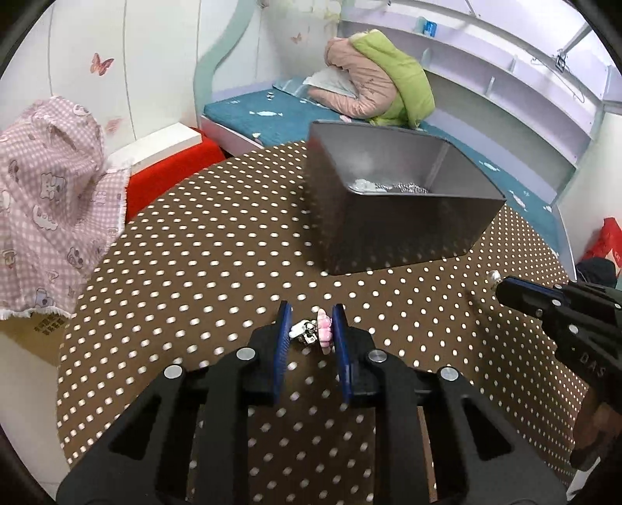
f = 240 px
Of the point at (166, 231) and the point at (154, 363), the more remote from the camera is the point at (166, 231).
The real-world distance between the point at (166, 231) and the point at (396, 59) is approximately 1369 millimetres.
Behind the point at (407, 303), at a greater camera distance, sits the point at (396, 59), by 758 millimetres.
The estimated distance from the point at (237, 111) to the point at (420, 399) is 1287 millimetres.
